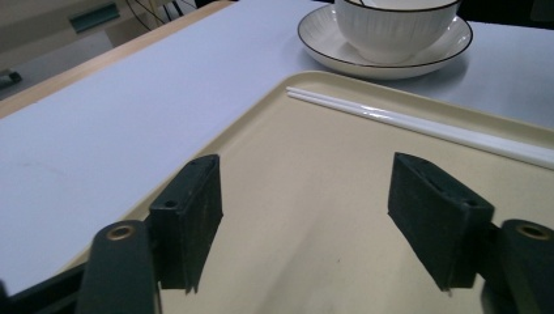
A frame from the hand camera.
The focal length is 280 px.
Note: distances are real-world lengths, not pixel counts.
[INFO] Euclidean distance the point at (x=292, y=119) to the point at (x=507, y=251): 201 millimetres
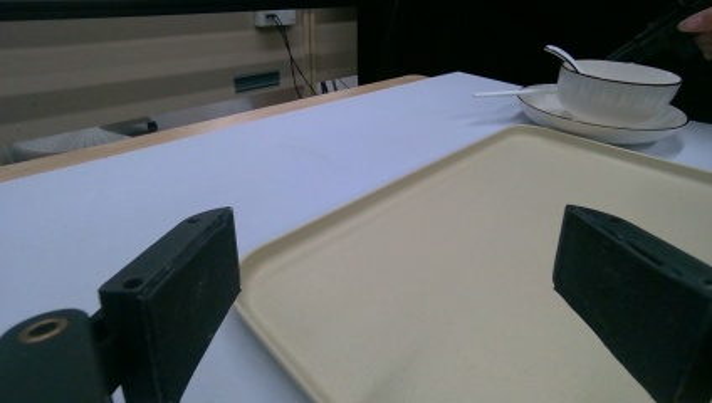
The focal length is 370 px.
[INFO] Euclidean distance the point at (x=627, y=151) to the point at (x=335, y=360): 351 millimetres
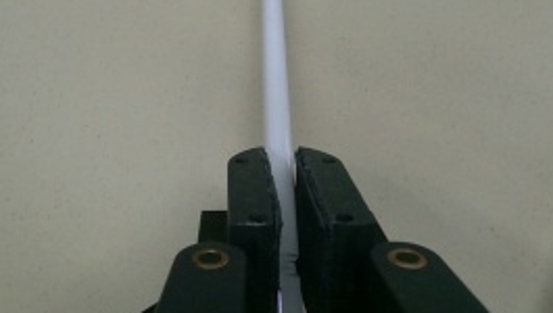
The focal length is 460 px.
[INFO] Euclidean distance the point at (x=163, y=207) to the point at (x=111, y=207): 14 millimetres
